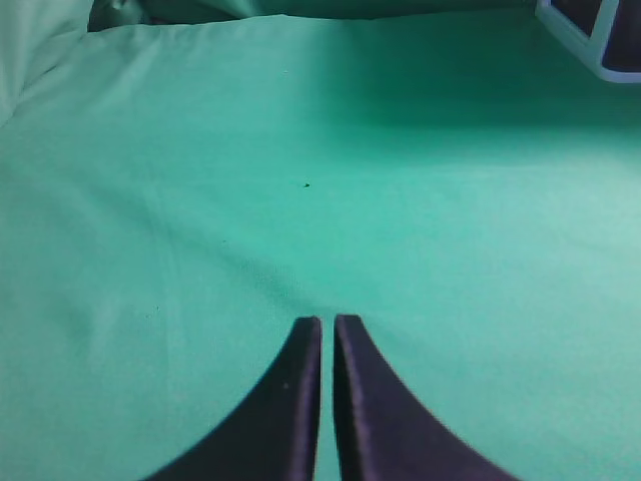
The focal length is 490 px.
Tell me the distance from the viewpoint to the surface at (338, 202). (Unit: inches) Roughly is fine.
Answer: Close to 14 inches.
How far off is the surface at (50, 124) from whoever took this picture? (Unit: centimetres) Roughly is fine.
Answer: Maybe 47 centimetres.
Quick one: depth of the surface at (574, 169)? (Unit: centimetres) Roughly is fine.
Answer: Roughly 38 centimetres from the viewpoint.
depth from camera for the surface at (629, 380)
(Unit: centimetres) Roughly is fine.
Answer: 25 centimetres from the camera.
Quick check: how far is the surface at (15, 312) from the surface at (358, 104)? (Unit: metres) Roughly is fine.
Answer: My estimate is 0.33 metres.
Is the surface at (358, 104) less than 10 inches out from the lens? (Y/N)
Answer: N
